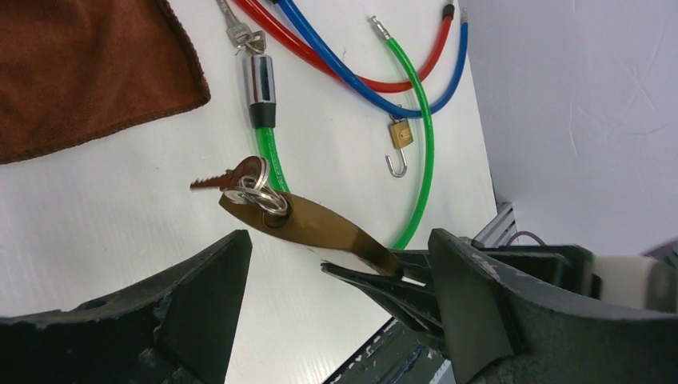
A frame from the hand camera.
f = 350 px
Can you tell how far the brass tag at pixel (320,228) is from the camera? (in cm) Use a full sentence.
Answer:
The distance from the camera to the brass tag at pixel (320,228) is 14.5 centimeters.
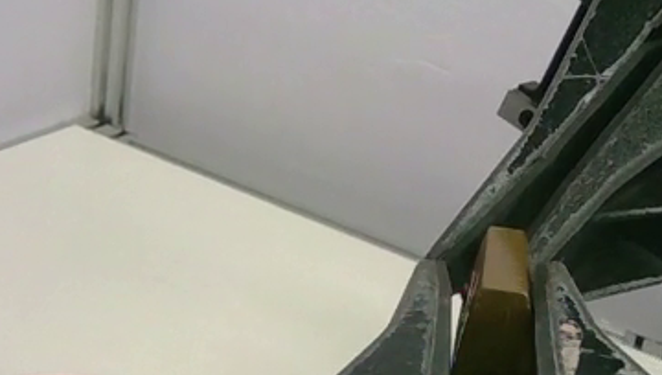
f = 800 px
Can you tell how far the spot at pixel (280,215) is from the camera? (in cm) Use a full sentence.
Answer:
The distance from the camera to the spot at pixel (280,215) is 81.1 centimeters.
